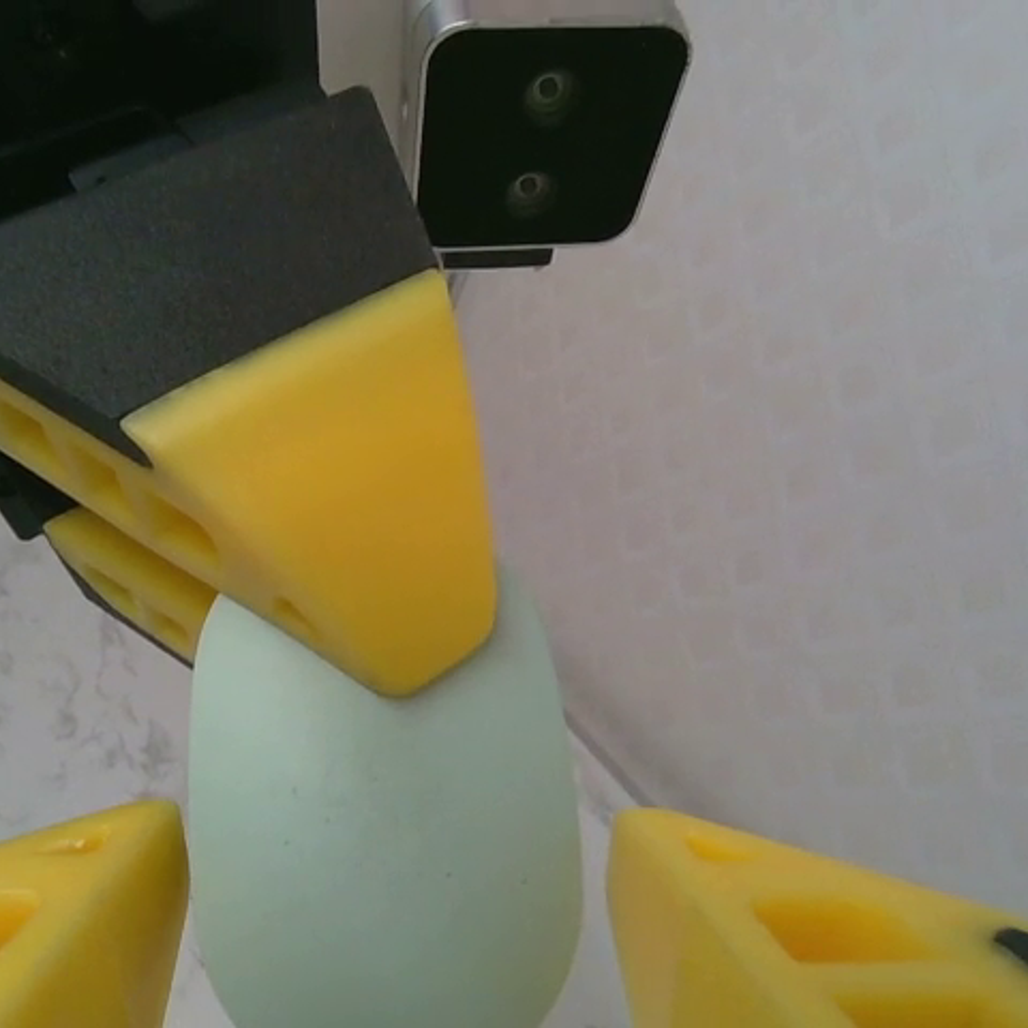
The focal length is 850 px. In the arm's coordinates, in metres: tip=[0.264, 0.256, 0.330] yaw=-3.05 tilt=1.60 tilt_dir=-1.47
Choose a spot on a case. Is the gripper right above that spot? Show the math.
Case: at (384, 902)
Where the gripper would land: (397, 841)
Gap right in the image ≈ -0.002 m
Gap up in the image ≈ -0.011 m
Image right, in the arm's axes = (cos(yaw), sin(yaw)) = (cos(-3.05), sin(-3.05)) = (-0.996, -0.091)
Image up, in the arm's axes = (-sin(yaw), cos(yaw)) = (0.091, -0.996)
Move = gap right * image right + gap up * image up = -0.002 * (-0.996, -0.091) + (-0.011) * (0.091, -0.996) = (0.001, 0.011) m
New position = tip + move = (0.264, 0.256) + (0.001, 0.011) = (0.265, 0.267) m
Distance to move = sqrt(0.001^2 + 0.011^2) = 0.011 m
Lined up (within 0.02 m)? 0.011 < 0.02, so yes
